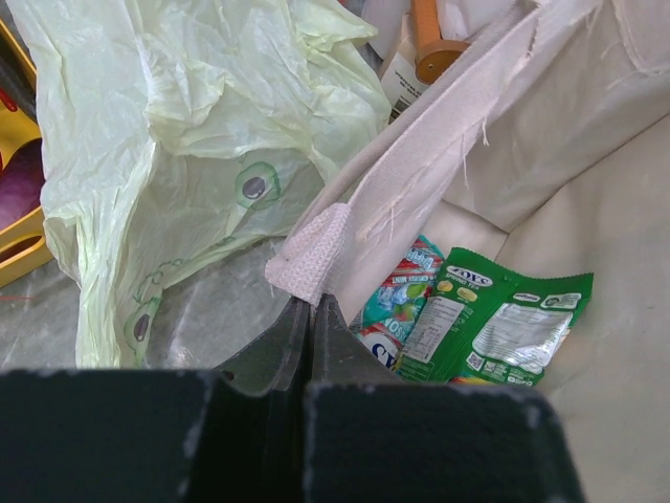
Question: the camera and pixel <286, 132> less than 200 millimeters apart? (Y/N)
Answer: N

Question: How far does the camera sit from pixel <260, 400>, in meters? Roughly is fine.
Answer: 0.05 meters, roughly.

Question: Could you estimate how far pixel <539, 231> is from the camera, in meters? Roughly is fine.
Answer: That's 0.42 meters.

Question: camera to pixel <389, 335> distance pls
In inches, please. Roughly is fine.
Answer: It's 14 inches away.

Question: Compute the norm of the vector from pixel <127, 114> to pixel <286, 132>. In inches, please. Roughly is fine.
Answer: About 5 inches apart.

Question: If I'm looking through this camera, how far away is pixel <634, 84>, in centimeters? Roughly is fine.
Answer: It's 25 centimeters away.

